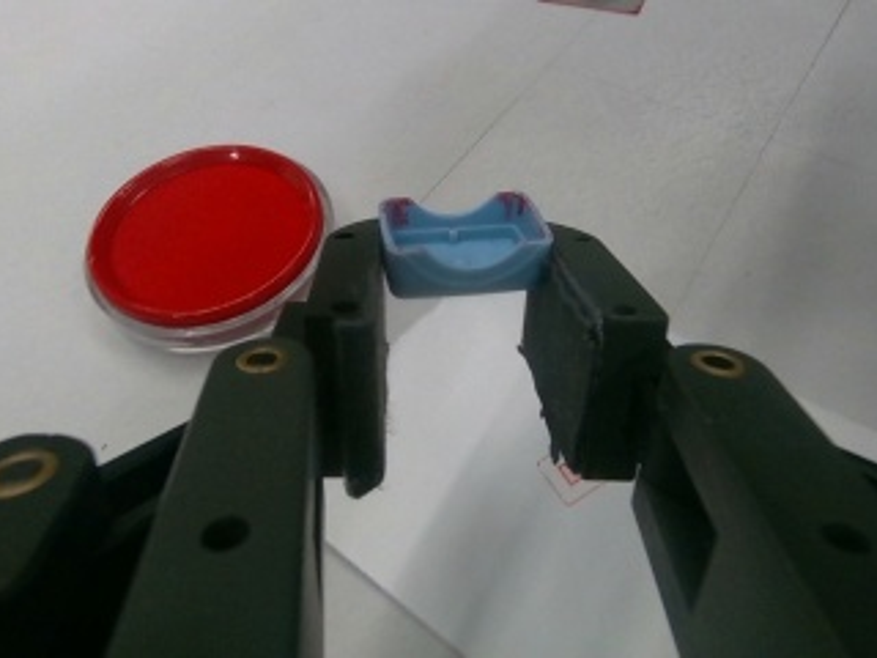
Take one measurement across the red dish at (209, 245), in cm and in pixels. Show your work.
Physical size ≈ 7.6 cm
Edges: (133, 330), (280, 153)
Size in the image = √((280 − 133)² + (330 − 153)²) = 230 px
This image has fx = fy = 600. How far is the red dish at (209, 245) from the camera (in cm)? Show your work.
Distance = focal length × physical size / size in the image = 600 × 7.6 / 230 = 19.8 cm
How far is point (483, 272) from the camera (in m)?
0.103
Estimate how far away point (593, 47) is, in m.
0.256
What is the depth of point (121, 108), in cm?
24.8
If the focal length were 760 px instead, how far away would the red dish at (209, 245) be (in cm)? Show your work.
Distance = focal length × physical size / size in the image = 760 × 7.6 / 230 = 25.1 cm
